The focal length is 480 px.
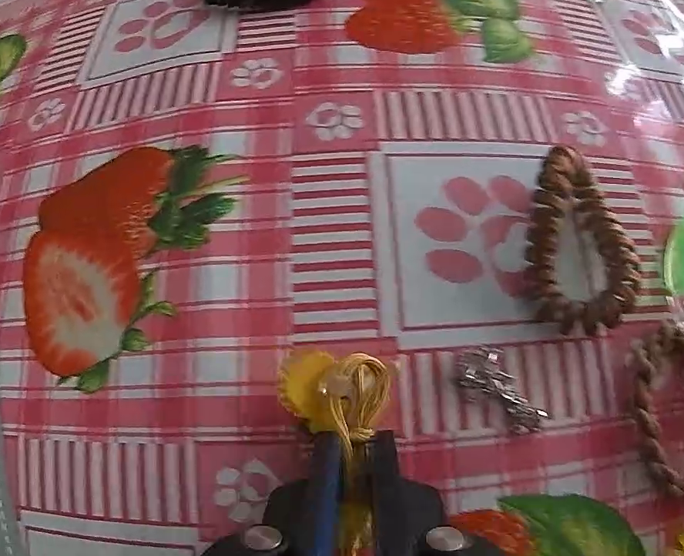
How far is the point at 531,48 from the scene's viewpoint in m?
0.182

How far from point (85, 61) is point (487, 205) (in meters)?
0.193

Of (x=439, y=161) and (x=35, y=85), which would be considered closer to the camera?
(x=439, y=161)

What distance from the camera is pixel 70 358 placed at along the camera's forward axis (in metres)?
0.137

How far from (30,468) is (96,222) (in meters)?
0.088

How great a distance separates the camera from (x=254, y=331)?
13.8cm

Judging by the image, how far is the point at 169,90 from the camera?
0.175 m

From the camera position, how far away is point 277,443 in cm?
12.7

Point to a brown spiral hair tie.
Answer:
(579,244)

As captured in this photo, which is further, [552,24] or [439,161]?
[552,24]

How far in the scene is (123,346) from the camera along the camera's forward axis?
138 mm

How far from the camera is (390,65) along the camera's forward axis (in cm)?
17.7

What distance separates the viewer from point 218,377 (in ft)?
0.438

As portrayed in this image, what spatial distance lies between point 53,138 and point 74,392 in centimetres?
11.0

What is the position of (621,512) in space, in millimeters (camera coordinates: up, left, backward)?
(-70, -86, -115)

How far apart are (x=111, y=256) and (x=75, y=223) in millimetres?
24

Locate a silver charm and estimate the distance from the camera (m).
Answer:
(498, 386), 0.131 m

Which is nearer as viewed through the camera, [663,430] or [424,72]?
[663,430]

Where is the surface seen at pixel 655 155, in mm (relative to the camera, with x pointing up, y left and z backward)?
(54, -129, -162)

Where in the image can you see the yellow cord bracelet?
[352,394]
